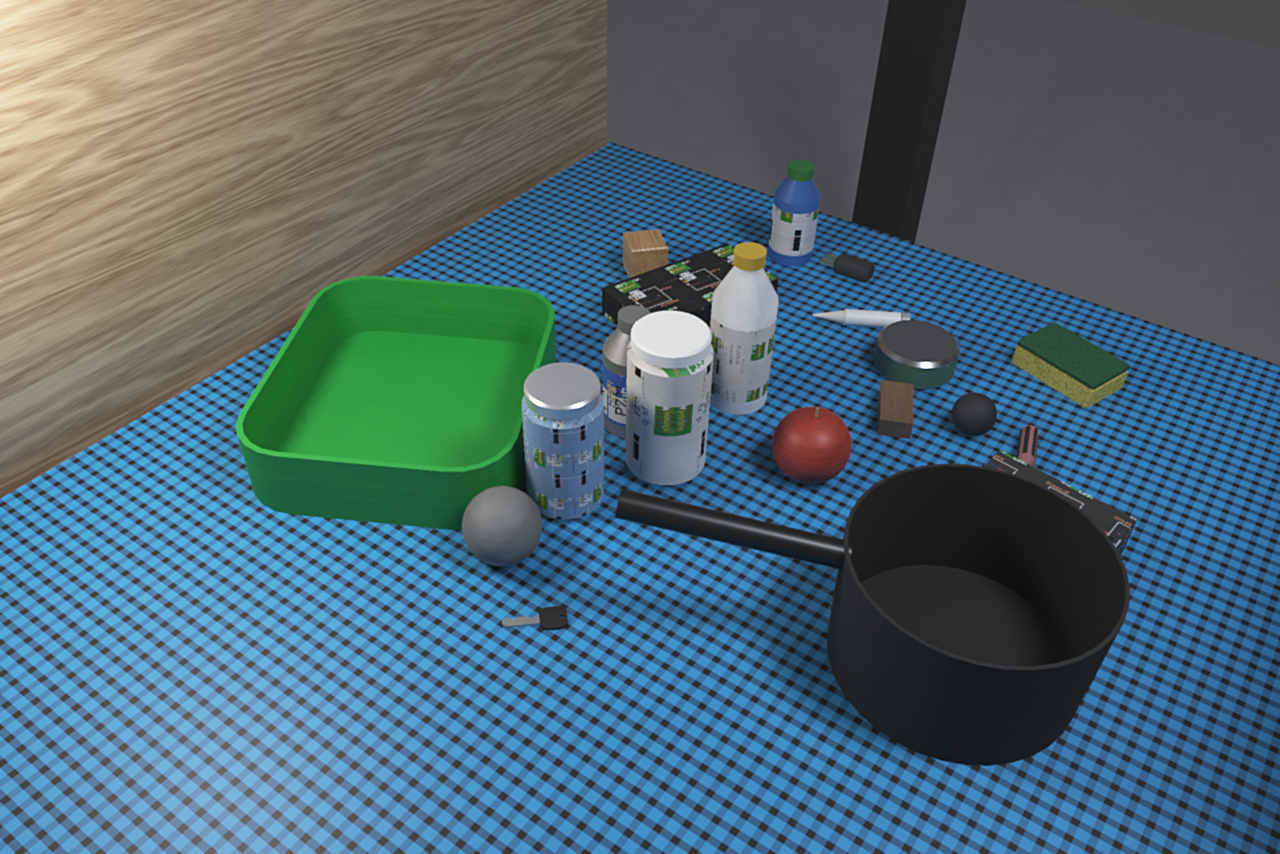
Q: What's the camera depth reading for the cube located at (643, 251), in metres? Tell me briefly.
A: Looks like 1.223 m.
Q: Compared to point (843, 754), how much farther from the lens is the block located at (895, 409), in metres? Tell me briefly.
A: by 0.276 m
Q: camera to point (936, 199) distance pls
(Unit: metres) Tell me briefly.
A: It's 3.402 m away.
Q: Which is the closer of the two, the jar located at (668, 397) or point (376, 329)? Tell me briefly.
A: Pretty sure it's the jar located at (668, 397).
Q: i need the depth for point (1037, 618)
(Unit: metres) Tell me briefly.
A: Looks like 0.866 m.
